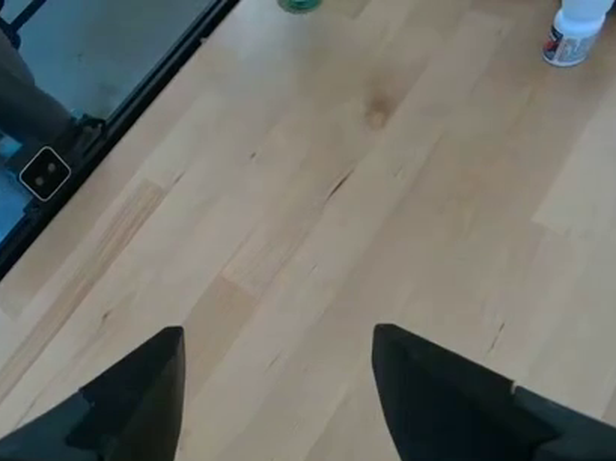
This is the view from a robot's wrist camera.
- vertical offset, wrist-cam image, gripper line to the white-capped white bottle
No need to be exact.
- 10 centimeters up.
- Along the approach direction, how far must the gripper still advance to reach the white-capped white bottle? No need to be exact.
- ~34 centimeters.
